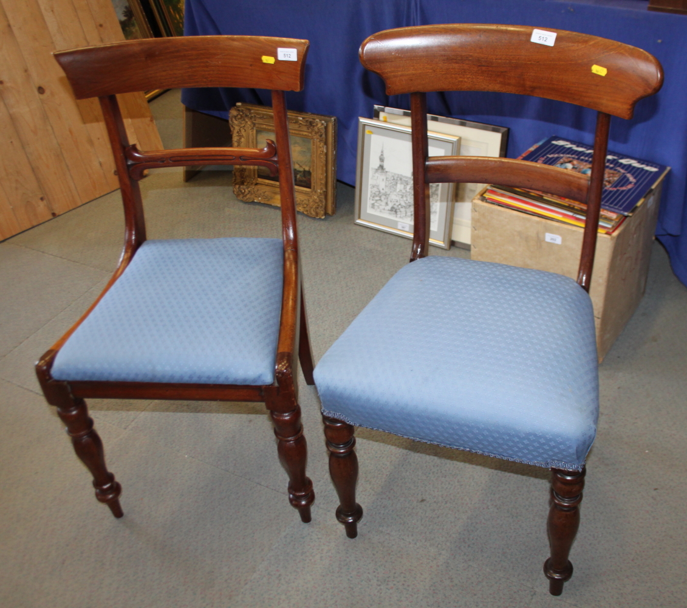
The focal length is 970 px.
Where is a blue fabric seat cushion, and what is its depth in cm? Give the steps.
Location: (471, 361)
Edge pixels: (329, 349), (597, 373)
Apparent size = √((597 - 329)² + (373 - 349)²) = 269 px
Real size ≈ 41.9 cm
Depth = focal length × real size / apparent size = 970 × 41.9 / 269 = 151.1 cm
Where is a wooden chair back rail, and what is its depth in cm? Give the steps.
Location: (512, 64)
Edge pixels: (360, 50), (661, 77)
Apparent size = √((661 - 360)² + (77 - 50)²) = 302 px
Real size ≈ 48.8 cm
Depth = focal length × real size / apparent size = 970 × 48.8 / 302 = 156.7 cm
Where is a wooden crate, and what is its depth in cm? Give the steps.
Location: (565, 256)
Edge pixels: (472, 224), (645, 278)
Apparent size = √((645 - 472)² + (278 - 224)²) = 181 px
Real size ≈ 39.3 cm
Depth = focal length × real size / apparent size = 970 × 39.3 / 181 = 210.6 cm
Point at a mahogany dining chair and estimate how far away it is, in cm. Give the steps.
Location: (471, 309)
Edge pixels: (520, 28), (550, 590)
Apparent size = √((550 - 520)² + (590 - 28)²) = 563 px
Real size ≈ 89.0 cm
Depth = focal length × real size / apparent size = 970 × 89.0 / 563 = 153.3 cm
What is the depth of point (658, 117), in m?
2.10
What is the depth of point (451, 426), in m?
1.48
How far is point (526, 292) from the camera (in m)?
1.62
